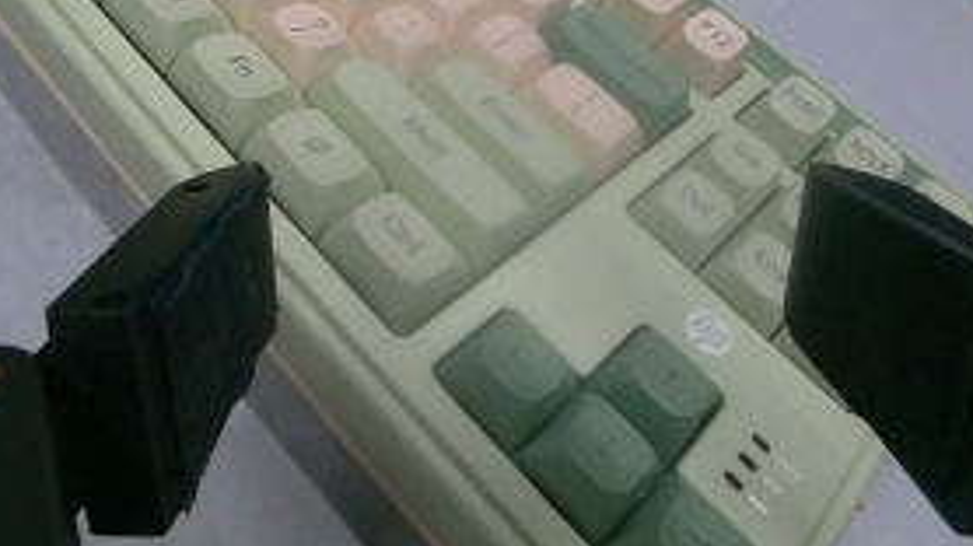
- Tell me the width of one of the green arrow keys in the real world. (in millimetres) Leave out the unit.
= 17
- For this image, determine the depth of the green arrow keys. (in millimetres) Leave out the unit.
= 122
